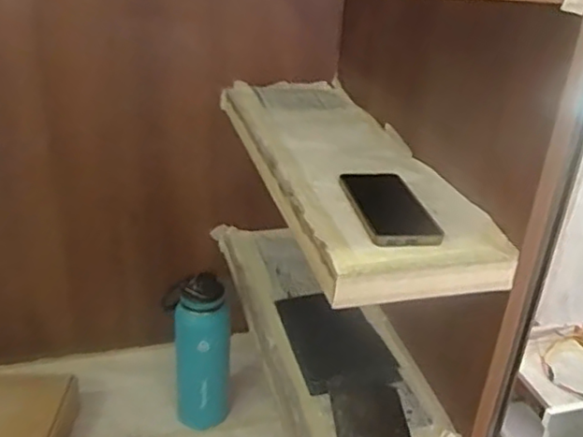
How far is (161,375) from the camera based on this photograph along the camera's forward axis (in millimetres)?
1230

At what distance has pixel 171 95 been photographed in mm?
1097

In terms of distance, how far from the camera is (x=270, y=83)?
1.118 meters

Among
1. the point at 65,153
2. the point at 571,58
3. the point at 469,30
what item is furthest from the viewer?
the point at 65,153

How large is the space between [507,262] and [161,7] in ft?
2.308

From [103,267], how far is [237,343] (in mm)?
320

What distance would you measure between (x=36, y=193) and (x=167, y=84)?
0.299 metres

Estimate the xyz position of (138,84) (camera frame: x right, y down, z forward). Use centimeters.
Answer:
(-25.2, -22.1, 107.3)

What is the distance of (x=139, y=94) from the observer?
1.083 m

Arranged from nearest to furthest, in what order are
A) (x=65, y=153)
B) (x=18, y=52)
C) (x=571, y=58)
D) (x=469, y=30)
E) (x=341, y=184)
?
(x=571, y=58) < (x=469, y=30) < (x=341, y=184) < (x=18, y=52) < (x=65, y=153)

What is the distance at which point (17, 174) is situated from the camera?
110.0 cm

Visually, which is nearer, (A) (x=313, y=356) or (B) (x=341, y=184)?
(B) (x=341, y=184)

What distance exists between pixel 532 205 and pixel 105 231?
0.833 meters

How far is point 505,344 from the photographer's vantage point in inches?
26.90

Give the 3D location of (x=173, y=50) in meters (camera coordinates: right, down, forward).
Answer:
(-0.191, -0.273, 1.056)

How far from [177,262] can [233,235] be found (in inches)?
5.04

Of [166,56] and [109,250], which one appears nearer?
[166,56]

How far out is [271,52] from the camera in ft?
3.598

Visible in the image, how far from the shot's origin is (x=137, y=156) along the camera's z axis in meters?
1.141

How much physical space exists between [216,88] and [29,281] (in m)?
0.511

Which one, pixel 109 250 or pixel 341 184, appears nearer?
pixel 341 184

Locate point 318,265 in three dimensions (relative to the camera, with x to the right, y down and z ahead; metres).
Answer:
(0.027, 0.046, 0.612)

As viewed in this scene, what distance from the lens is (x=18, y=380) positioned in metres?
1.081
